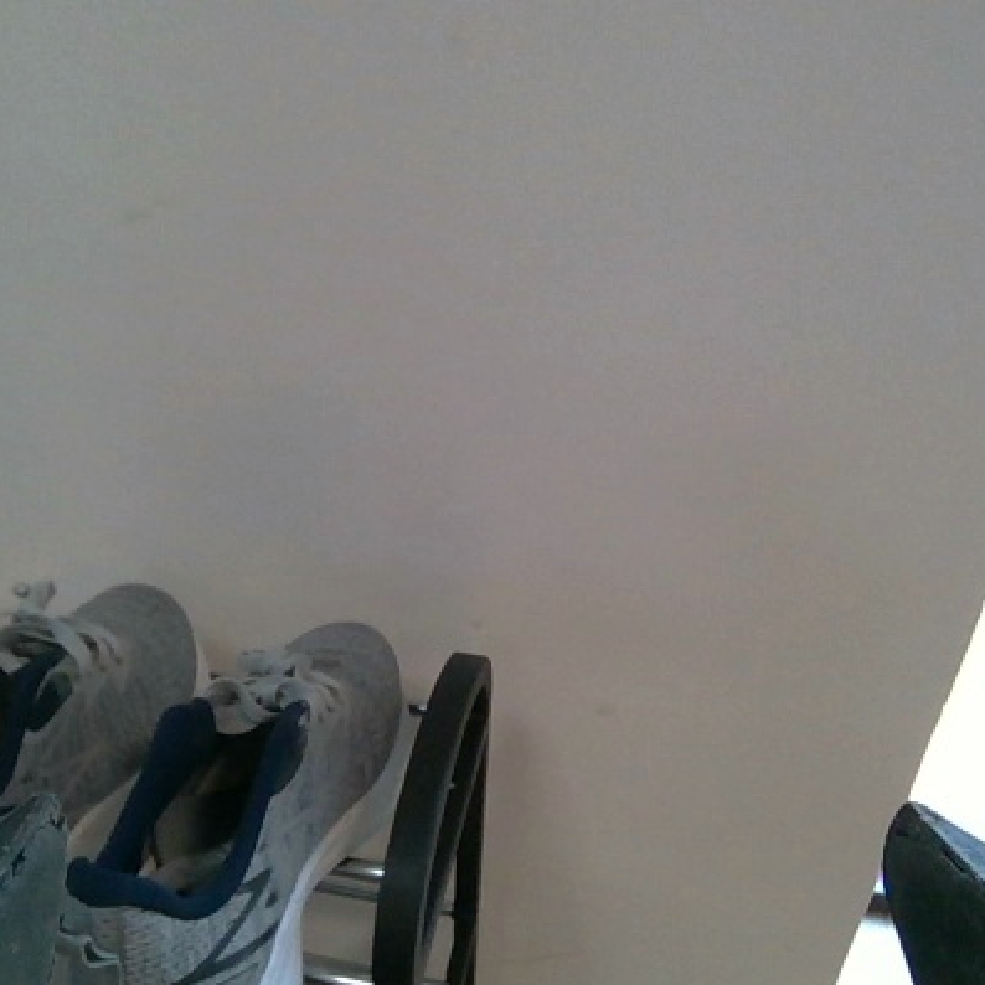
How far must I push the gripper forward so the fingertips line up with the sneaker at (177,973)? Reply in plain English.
0.122 m.
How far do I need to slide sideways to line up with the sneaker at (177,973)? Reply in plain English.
0.073 m left to line up with the sneaker at (177,973).
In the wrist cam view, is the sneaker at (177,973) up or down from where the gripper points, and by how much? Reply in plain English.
Offset is 0.170 m down.
